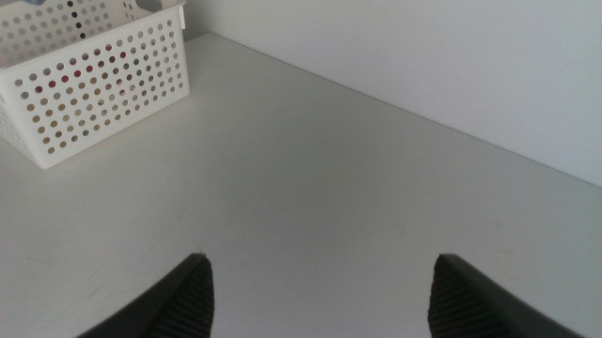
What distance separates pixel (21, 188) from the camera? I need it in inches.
20.6in

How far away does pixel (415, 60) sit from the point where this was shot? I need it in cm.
57.8cm

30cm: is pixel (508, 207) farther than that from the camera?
Yes

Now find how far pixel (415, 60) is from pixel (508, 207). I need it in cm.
22.4cm

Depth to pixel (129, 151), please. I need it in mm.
580mm

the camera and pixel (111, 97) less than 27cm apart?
No

